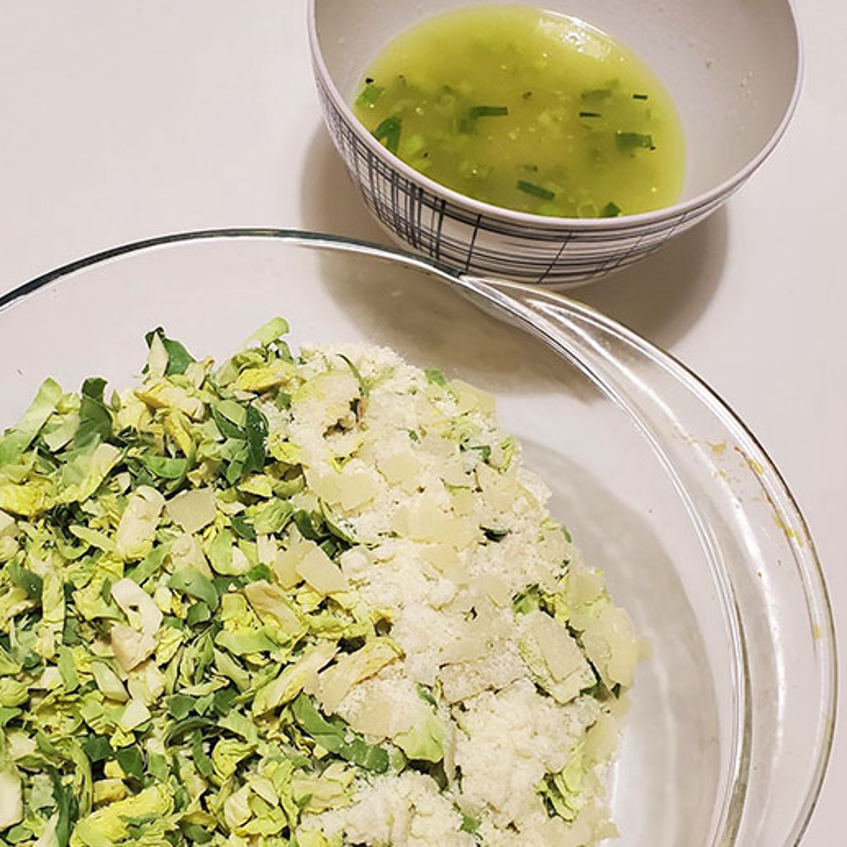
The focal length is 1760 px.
<question>How far is the salad mixture at pixel x=254, y=720 from the bowl handle at pixel x=751, y=593? [centimeters] No need to be exact.</question>
<answer>15</answer>
<question>Give me the longest visible dimension of the lemon dijon dressing at pixel x=525, y=112. [centimeters] No need to be exact.</question>
<answer>10</answer>
<question>What's the distance from my viewpoint to the salad mixture at pixel x=254, y=720? [centimeters] No need to be exact.</question>
<answer>43</answer>
<question>What is the distance between the camera and the bowl handle at pixel x=751, y=593? [centimeters] No need to be exact.</question>
<answer>48</answer>
